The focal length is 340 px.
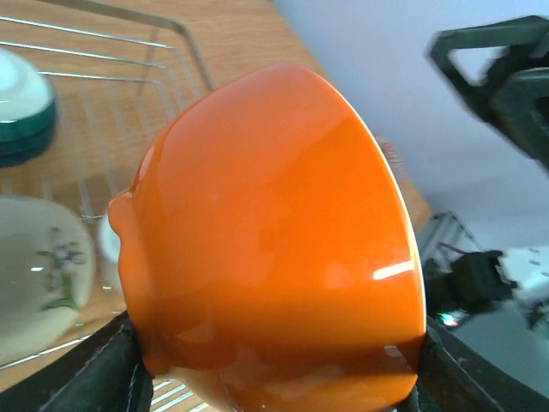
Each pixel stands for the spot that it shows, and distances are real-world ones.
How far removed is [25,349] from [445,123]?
0.800 metres

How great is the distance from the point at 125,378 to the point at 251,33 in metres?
0.751

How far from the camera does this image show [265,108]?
80 millimetres

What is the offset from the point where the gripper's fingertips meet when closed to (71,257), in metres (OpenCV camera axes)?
(-0.138, 0.004, 0.134)

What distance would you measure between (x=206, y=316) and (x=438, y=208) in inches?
34.01

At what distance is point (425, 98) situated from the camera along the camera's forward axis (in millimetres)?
740

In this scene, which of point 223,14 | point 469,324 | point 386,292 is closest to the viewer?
point 386,292

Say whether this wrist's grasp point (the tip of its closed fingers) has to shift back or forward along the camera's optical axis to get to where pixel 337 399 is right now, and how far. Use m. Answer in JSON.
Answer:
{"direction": "back", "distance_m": 0.021}

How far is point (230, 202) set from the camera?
0.237 ft

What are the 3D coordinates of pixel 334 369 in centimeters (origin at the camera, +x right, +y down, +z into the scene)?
(1.3, 3.5, 7.1)

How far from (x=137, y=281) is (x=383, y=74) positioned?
0.818 m

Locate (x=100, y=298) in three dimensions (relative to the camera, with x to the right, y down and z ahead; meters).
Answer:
(-0.167, 0.093, 0.326)

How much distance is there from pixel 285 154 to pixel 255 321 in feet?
0.117

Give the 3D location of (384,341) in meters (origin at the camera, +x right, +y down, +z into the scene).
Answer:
(0.023, 0.029, 0.069)

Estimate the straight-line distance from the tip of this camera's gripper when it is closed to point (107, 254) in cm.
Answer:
21.5

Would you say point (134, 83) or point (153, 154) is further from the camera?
point (134, 83)

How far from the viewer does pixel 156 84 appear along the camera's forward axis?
1.629 ft

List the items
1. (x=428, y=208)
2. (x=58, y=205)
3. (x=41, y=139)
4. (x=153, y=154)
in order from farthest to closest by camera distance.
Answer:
(x=428, y=208), (x=41, y=139), (x=58, y=205), (x=153, y=154)

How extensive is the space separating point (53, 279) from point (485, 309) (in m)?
0.538

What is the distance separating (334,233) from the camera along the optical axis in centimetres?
6.8

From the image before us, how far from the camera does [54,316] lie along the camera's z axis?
0.212 m

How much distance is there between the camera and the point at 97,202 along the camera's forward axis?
1.212 feet

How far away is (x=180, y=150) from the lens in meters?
0.082

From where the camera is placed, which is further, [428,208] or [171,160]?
[428,208]

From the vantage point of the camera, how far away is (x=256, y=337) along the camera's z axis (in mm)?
70

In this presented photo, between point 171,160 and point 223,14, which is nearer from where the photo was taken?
point 171,160

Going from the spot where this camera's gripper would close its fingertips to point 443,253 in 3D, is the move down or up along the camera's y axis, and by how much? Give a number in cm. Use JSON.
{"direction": "down", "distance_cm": 7.3}
